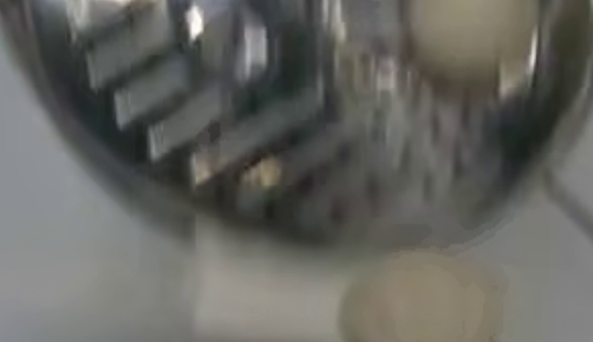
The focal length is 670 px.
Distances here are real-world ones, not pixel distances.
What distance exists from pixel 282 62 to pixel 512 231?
263 millimetres

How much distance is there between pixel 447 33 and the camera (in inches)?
14.70

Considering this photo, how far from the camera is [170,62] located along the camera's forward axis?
362mm

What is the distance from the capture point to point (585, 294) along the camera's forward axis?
0.535 m

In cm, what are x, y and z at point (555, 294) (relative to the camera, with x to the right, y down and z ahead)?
(21.5, 10.2, 52.9)

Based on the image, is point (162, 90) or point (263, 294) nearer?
point (162, 90)

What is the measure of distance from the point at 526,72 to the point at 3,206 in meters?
0.346

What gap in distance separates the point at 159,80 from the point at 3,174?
17.8 centimetres

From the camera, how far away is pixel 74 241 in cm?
47.6

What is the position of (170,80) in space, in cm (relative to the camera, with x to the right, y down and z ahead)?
(-6.3, -4.6, 36.0)

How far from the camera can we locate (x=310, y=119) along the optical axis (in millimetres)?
369

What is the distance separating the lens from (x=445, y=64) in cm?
37.4

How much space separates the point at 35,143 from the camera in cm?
48.3

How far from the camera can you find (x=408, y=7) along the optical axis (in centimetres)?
38.1

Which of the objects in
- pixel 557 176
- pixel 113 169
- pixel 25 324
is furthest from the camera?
pixel 557 176

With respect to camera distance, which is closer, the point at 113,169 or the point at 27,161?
the point at 113,169

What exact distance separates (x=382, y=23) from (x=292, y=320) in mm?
225

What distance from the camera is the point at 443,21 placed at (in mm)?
374

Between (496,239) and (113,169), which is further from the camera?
(496,239)

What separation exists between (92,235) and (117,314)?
5.6 cm

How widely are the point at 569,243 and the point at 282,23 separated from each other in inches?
12.56

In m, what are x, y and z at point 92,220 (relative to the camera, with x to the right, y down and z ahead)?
(-0.136, 0.035, 0.480)

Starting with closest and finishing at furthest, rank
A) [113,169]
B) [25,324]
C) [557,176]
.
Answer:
1. [113,169]
2. [25,324]
3. [557,176]
